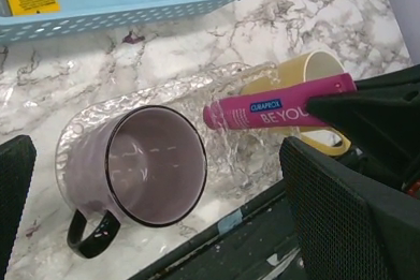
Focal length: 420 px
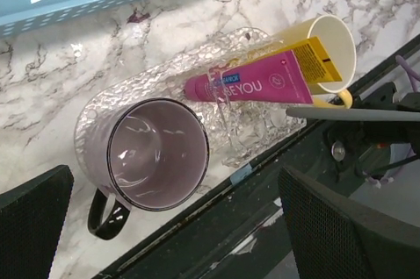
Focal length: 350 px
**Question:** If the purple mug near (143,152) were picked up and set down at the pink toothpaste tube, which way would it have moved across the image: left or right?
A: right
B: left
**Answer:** A

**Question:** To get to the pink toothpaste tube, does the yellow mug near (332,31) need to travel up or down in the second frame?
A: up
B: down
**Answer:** B

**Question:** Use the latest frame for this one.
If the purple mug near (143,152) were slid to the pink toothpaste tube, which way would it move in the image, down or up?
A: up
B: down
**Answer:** A

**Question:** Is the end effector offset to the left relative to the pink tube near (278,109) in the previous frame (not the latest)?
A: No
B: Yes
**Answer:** B

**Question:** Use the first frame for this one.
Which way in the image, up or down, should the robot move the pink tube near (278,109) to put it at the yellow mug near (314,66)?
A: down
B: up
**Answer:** B

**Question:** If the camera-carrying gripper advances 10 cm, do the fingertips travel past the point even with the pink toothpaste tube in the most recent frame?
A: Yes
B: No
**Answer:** B

